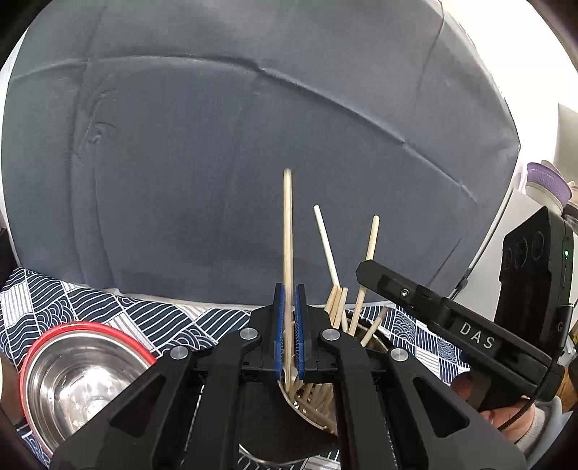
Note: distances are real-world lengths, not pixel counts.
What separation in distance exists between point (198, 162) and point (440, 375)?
1.851ft

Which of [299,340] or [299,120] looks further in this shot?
[299,120]

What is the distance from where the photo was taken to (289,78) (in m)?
0.183

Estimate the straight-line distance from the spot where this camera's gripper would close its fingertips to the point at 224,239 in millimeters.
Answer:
157

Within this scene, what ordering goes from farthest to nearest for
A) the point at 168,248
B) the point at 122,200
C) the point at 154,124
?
1. the point at 168,248
2. the point at 122,200
3. the point at 154,124

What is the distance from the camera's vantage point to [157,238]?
0.770ft

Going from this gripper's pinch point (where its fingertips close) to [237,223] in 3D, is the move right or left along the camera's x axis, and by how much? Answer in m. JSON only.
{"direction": "left", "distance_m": 0.060}

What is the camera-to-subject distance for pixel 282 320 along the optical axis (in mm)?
93

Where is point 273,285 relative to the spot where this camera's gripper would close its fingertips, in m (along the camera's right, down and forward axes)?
(-0.024, 0.042, 0.202)

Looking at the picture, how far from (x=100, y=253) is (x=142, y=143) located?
6.34 inches

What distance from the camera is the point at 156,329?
243 millimetres

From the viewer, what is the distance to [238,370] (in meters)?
0.061

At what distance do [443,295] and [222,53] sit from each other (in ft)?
2.765

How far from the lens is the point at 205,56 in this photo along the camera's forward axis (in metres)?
0.147

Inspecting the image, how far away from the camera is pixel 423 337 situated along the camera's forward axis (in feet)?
1.360

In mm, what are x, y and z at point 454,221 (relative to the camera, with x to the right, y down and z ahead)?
(374, -33, 401)

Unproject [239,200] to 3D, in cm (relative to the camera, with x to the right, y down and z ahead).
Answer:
(-5.5, -3.9, 24.2)

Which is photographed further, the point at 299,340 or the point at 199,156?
the point at 199,156

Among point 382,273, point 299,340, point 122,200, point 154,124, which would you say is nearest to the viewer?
point 299,340

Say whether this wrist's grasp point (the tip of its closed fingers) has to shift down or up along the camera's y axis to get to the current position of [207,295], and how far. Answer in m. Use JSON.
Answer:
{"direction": "down", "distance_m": 0.055}

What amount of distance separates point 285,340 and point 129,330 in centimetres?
24.2

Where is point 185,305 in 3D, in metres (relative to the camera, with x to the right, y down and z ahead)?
(-0.156, 0.105, 0.297)

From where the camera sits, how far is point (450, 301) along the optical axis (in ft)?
0.295

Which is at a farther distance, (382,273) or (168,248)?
(168,248)

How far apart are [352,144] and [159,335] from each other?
346 millimetres

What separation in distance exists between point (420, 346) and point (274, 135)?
1.621 feet

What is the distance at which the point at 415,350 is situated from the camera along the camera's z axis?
372 mm
